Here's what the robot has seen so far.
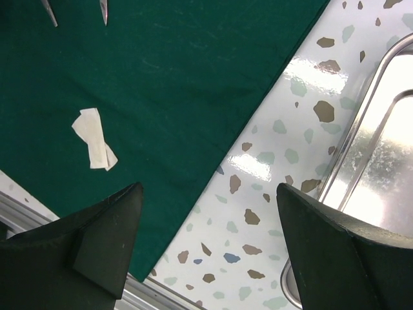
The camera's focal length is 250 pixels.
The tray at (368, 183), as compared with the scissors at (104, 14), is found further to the right in the image.
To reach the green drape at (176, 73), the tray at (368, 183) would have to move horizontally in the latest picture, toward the left.
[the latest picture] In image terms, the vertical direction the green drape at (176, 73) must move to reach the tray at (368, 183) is down.
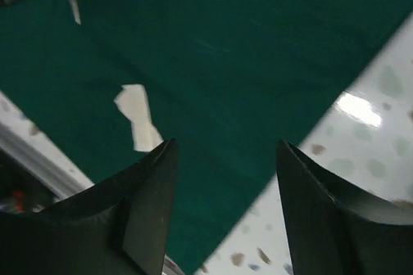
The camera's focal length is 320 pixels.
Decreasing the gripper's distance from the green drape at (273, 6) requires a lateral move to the right.
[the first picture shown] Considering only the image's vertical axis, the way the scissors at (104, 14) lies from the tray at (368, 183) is up.
